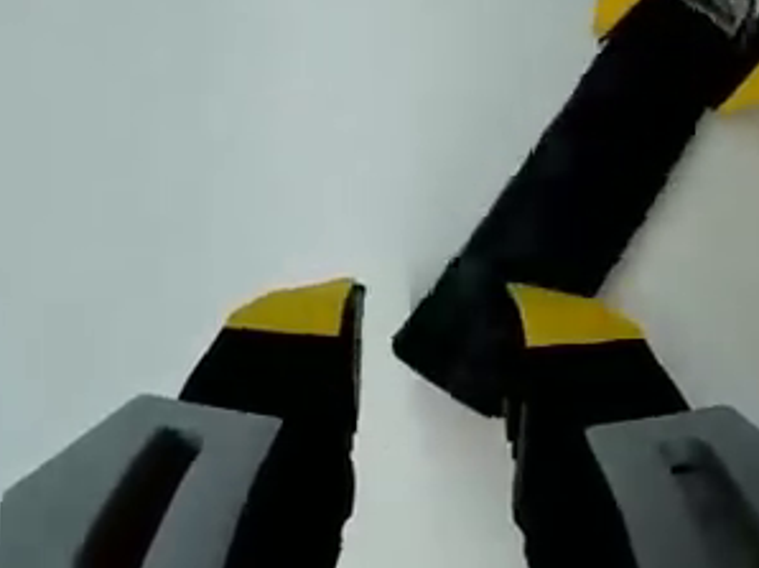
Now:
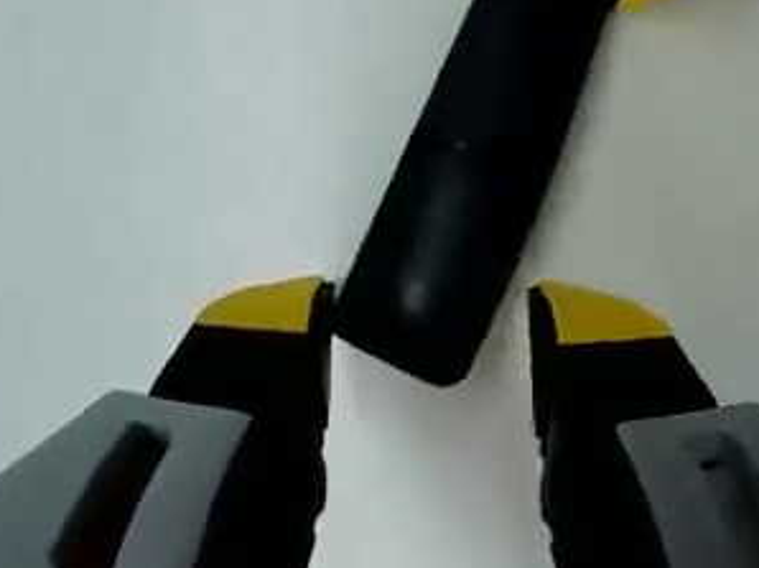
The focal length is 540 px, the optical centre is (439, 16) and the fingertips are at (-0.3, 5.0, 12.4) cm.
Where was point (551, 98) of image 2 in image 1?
[641, 183]
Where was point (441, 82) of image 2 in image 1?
[531, 162]
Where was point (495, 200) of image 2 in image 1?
[564, 261]
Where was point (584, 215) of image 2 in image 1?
[656, 285]
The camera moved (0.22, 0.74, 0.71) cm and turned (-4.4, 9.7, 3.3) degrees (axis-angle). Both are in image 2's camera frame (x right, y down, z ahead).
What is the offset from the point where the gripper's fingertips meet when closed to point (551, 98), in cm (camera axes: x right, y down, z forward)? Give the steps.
Same point in image 1: (641, 183)
Lens distortion: too large to triangulate
Depth ≈ 13.7 cm
Right of the camera = (x - centre x) · depth / focal length = (551 - 439) · 13.7 / 540 = 2.8 cm
Down from the camera = (y - centre y) · depth / focal length = (98 - 16) · 13.7 / 540 = 2.1 cm
From the fingertips = (right, down, depth) - fingertips = (2.8, 2.1, 13.7) - (-0.3, 5.0, 12.4) = (3.1, -2.9, 1.3) cm
Between the fingers? no
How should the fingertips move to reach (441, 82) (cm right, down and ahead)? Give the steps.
Same point in image 1: (531, 162)
Lens distortion: too large to triangulate
Depth ≈ 14.3 cm
Right of the camera = (x - centre x) · depth / focal length = (441 - 439) · 14.3 / 540 = 0.1 cm
Down from the camera = (y - centre y) · depth / focal length = (82 - 16) · 14.3 / 540 = 1.7 cm
From the fingertips = (right, down, depth) - fingertips = (0.1, 1.7, 14.3) - (-0.3, 5.0, 12.4) = (0.4, -3.3, 1.9) cm
Between the fingers? no
